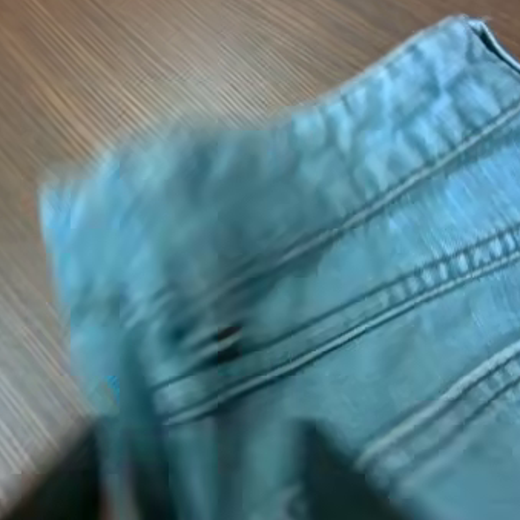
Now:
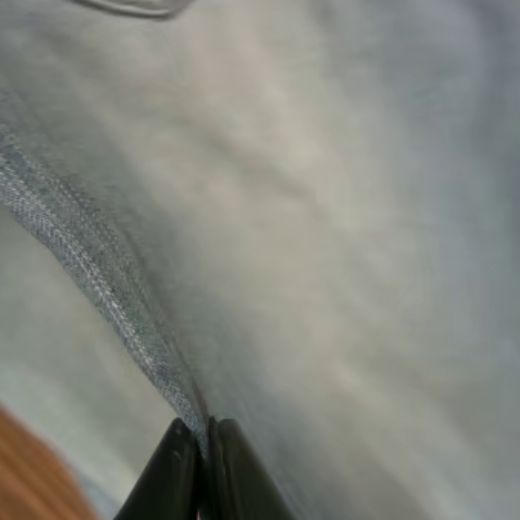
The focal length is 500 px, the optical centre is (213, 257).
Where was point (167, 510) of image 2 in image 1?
on the gripper
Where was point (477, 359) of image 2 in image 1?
out of view
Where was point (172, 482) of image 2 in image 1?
on the gripper
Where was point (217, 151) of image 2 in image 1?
out of view
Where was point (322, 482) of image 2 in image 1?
out of view
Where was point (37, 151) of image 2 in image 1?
out of view
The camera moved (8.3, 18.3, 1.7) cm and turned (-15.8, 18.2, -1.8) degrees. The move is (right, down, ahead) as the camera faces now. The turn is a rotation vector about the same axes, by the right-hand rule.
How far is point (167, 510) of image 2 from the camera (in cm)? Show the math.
Same point in image 1: it moves with the camera, so can't triangulate
Depth by eye ≈ 6.0 cm
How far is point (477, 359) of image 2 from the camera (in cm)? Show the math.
Same point in image 1: out of view, so can't triangulate
Depth by eye ≈ 21.3 cm
